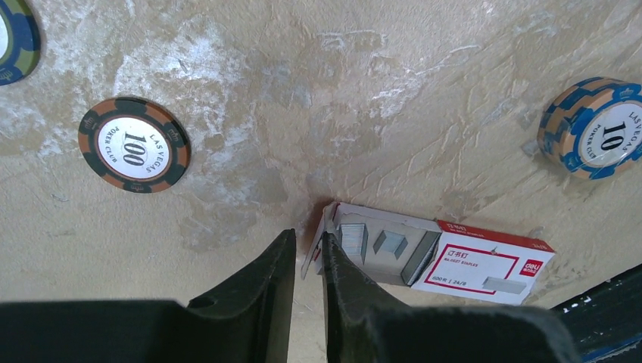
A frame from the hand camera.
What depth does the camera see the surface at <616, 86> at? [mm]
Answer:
121
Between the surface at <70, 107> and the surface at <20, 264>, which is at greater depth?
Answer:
surface at <20, 264>
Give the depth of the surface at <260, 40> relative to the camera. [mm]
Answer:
114
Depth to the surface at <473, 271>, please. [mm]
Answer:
165
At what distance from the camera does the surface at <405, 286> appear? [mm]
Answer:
173
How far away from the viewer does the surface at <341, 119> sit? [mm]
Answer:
131
